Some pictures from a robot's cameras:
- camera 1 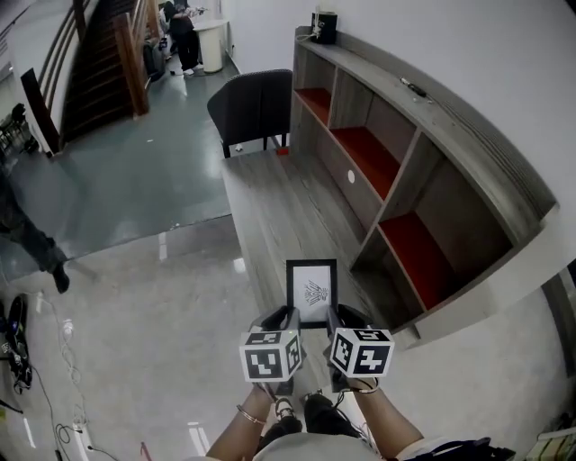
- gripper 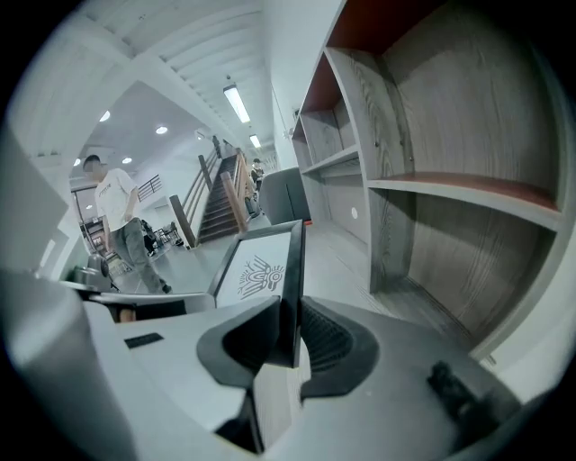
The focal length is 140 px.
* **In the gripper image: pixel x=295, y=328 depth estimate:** 98 mm
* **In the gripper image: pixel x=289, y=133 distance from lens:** 673 mm
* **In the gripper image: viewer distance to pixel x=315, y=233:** 747 mm
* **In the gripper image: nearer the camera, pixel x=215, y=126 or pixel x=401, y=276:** Pixel x=401, y=276
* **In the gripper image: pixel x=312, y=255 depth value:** 555 mm
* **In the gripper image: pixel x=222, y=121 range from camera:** 2381 mm
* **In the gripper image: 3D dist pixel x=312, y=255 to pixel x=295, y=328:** 465 mm
